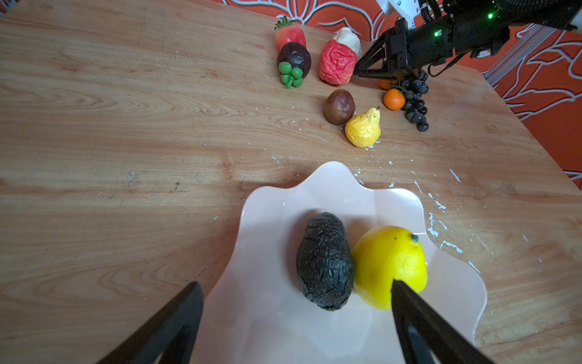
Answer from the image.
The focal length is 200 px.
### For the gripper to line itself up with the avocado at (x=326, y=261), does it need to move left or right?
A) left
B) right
B

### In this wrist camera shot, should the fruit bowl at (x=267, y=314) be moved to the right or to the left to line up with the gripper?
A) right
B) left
A

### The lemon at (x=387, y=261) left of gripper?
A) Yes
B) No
B

